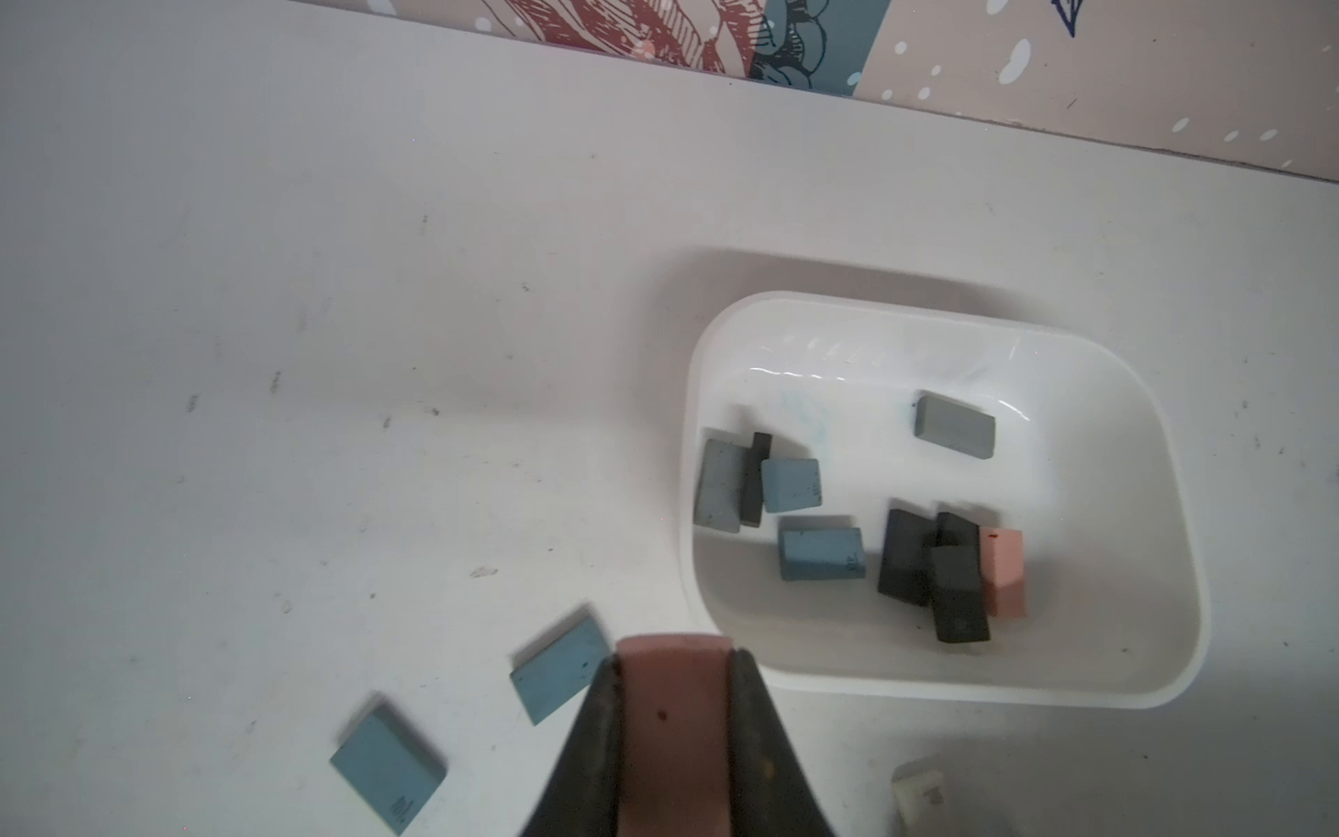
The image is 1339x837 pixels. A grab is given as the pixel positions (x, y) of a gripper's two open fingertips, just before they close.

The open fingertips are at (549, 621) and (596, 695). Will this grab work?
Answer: Yes

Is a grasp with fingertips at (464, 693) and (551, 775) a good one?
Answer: No

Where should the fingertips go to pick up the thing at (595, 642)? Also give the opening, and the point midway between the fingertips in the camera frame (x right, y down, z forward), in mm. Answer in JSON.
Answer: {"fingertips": [[540, 619], [589, 712]], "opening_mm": 47, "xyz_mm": [-50, 119, 232]}

